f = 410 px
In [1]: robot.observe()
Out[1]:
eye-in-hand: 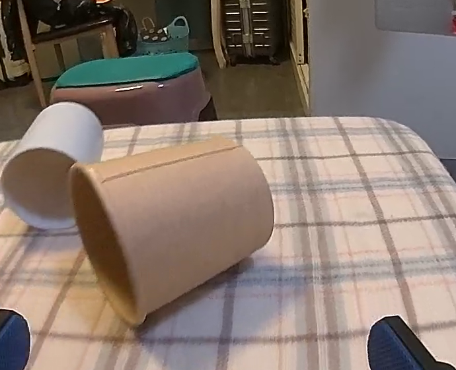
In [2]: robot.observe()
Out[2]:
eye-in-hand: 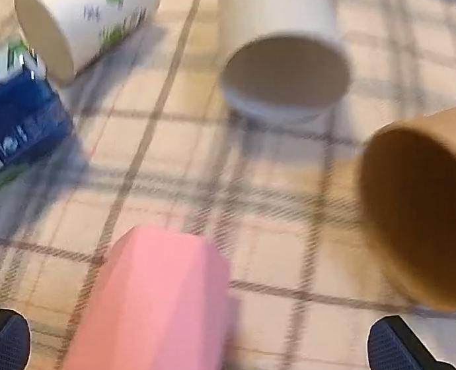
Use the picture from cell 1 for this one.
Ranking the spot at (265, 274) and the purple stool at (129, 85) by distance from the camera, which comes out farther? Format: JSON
{"result": "purple stool at (129, 85)"}

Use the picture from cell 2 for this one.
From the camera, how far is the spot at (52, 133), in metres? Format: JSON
{"result_m": 0.200}

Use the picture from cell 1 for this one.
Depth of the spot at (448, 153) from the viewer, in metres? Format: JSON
{"result_m": 1.293}

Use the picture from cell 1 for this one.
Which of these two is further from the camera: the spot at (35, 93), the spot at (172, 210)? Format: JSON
{"result": "spot at (35, 93)"}

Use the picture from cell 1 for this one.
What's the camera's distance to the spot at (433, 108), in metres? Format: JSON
{"result_m": 1.200}

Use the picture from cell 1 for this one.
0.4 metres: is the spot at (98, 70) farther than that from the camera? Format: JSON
{"result": true}

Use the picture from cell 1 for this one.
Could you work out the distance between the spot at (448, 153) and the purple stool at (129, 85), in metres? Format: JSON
{"result_m": 1.121}

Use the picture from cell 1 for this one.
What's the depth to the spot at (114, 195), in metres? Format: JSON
{"result_m": 0.172}

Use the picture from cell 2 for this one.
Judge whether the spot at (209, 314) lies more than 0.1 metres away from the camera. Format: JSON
{"result": true}

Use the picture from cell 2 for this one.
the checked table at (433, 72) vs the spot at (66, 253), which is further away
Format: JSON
{"result": "checked table at (433, 72)"}

